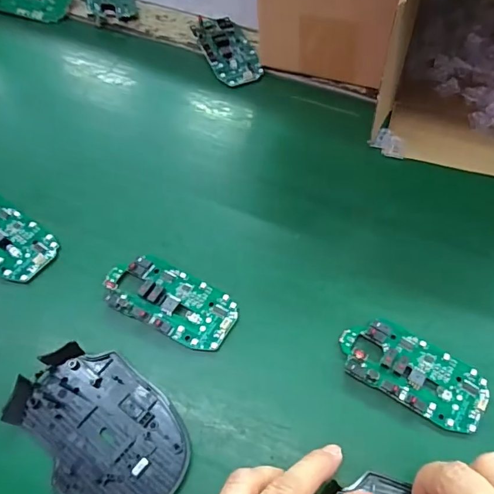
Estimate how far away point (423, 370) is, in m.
0.276
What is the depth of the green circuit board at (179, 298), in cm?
30.7
